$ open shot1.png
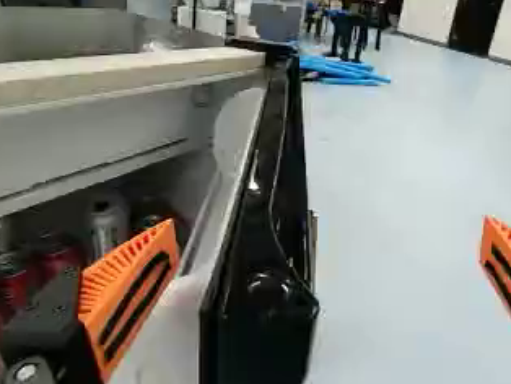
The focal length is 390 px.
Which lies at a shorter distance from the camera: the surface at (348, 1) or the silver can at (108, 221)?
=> The silver can at (108, 221)
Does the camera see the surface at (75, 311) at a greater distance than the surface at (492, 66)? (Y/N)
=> N
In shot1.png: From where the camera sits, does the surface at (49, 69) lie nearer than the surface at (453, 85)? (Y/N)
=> Y
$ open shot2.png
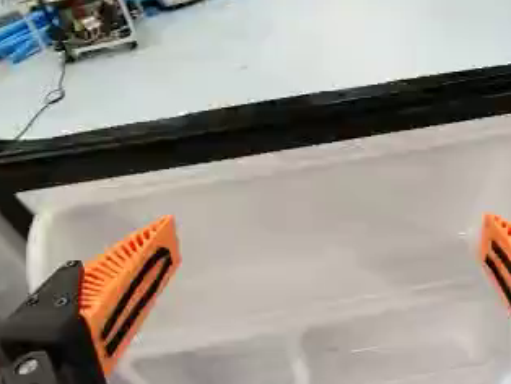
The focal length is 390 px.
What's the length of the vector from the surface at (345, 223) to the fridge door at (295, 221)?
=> 0.04 m
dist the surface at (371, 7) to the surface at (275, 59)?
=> 0.87 m
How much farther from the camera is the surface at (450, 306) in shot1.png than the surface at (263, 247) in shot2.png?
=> 0.90 m
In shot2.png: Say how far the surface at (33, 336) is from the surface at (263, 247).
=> 0.23 m
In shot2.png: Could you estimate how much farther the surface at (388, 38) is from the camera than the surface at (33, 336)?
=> 1.94 m
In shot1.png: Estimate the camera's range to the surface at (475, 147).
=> 2.48 m
